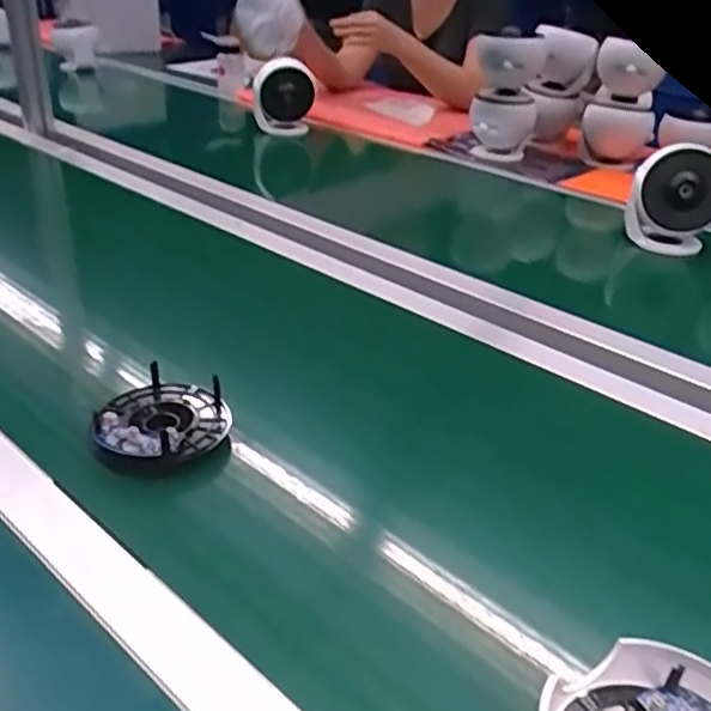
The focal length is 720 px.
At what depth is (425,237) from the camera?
4.455ft

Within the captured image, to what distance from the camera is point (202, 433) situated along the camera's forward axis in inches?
21.36

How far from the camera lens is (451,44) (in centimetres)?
152.7

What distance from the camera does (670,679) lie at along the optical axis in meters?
0.372

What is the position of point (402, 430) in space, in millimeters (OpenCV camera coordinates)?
(113, 180, 1739)

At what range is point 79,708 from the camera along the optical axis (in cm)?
36.6

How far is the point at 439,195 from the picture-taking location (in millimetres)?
1361

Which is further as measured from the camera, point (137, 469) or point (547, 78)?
point (547, 78)

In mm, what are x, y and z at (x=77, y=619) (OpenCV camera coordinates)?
(-156, 148, 406)

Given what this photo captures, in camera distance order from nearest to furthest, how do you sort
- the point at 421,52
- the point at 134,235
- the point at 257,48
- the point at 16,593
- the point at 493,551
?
the point at 16,593, the point at 134,235, the point at 257,48, the point at 421,52, the point at 493,551

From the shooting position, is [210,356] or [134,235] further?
[210,356]

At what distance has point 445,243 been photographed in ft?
4.690

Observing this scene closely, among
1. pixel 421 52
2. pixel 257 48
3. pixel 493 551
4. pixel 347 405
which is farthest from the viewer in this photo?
pixel 493 551

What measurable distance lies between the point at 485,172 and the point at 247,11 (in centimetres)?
50.3

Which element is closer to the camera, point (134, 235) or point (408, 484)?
point (134, 235)

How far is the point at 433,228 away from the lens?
1.364 metres

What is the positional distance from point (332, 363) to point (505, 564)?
2.547 ft

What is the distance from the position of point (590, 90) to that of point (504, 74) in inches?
10.26

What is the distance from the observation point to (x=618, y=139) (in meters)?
1.244

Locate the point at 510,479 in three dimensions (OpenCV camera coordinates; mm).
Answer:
(400, 319, 1868)

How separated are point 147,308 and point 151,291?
4.4 cm

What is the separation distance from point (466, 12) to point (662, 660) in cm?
148.3

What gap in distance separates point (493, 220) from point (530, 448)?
2.383 ft
